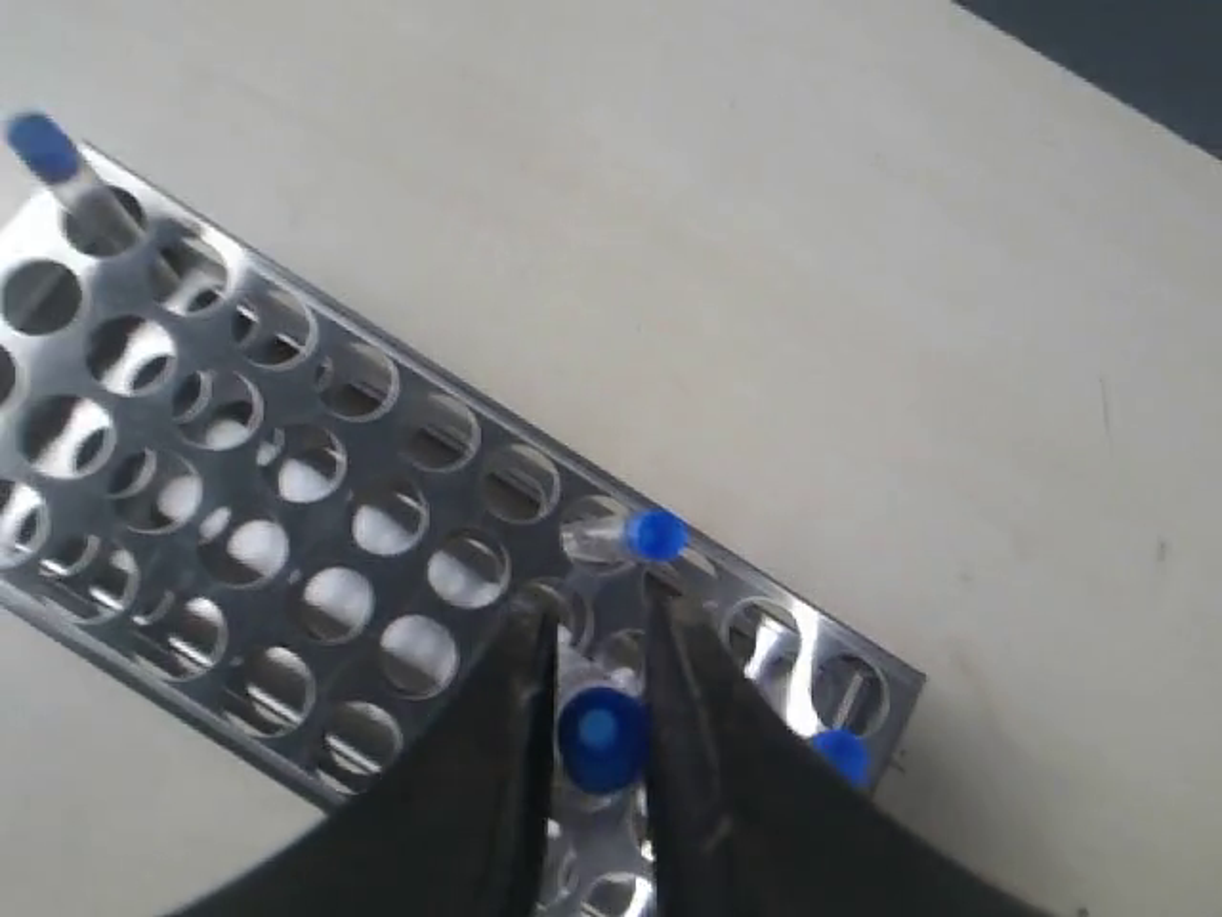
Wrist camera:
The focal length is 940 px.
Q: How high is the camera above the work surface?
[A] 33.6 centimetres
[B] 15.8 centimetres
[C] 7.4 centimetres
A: [A] 33.6 centimetres
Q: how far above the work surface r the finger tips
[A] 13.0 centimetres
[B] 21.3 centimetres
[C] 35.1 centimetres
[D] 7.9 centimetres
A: [B] 21.3 centimetres
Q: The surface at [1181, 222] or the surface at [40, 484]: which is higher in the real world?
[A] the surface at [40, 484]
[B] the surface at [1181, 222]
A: [A] the surface at [40, 484]
